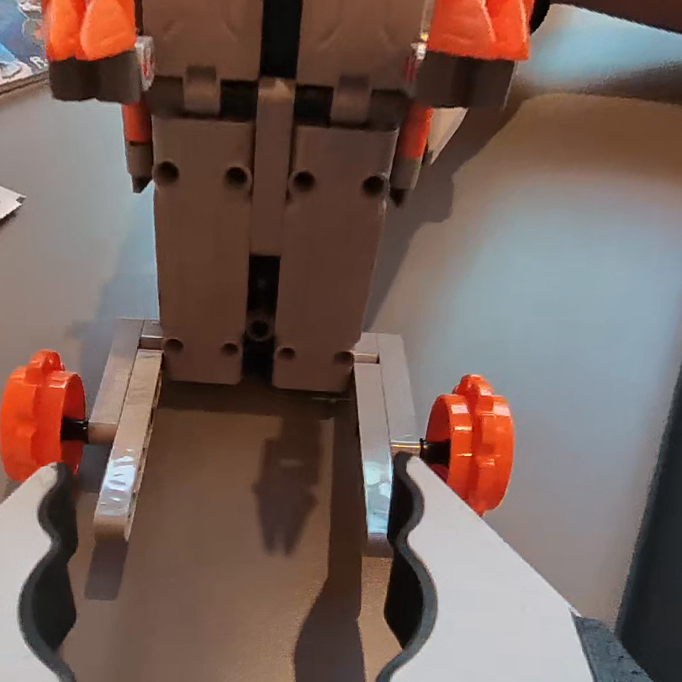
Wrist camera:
**Question:** Estimate how far from the lens the point at [85, 357] is.
**Answer:** 0.218 m.

**Question:** Range to the point at [610, 475]?
**Answer:** 0.214 m.

**Question:** Is the point at [63, 537] or the point at [103, 615] the nearer one?
**Answer:** The point at [63, 537].

**Question:** How do the point at [171, 432] and the point at [253, 52] compare, which is closer to the camera?
**Answer:** The point at [253, 52].

